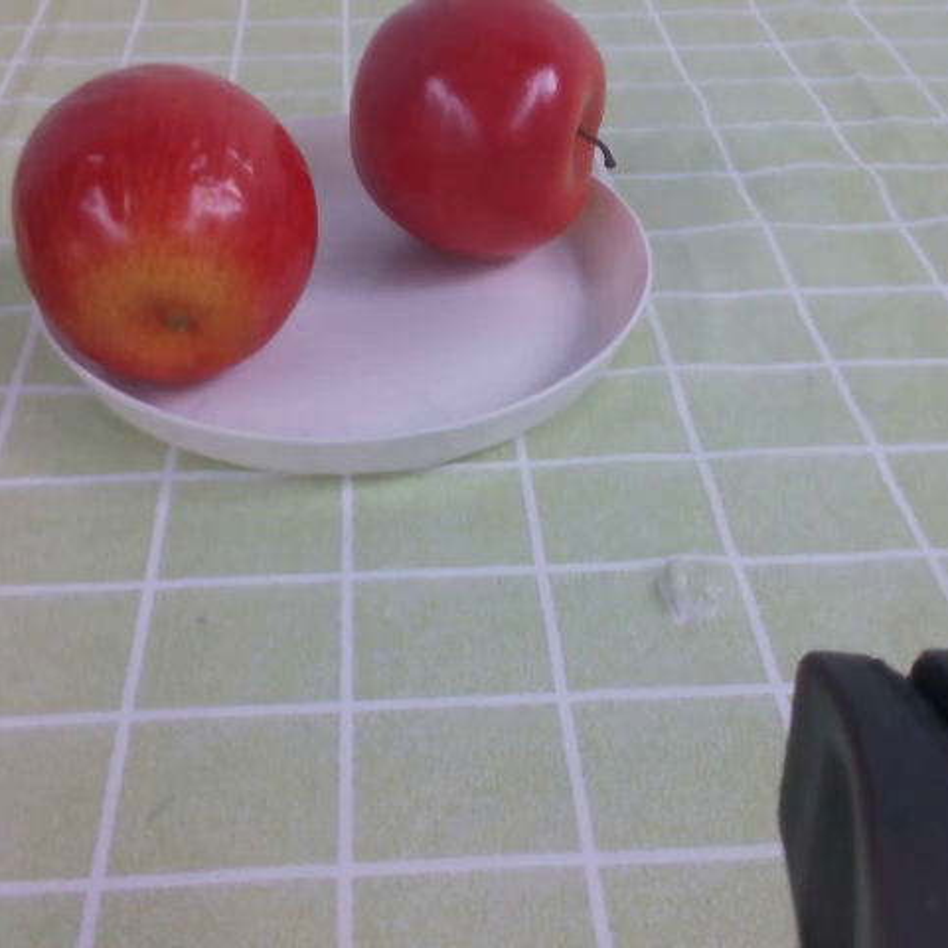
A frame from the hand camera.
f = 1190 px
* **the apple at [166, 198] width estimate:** 82 millimetres
